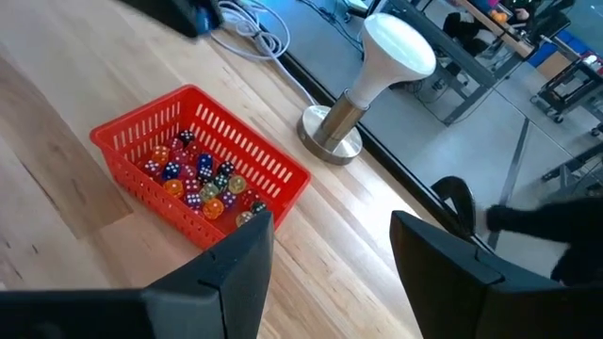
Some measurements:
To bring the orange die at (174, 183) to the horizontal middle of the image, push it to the right.
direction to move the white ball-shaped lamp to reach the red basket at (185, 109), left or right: left
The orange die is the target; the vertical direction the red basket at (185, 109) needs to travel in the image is down.
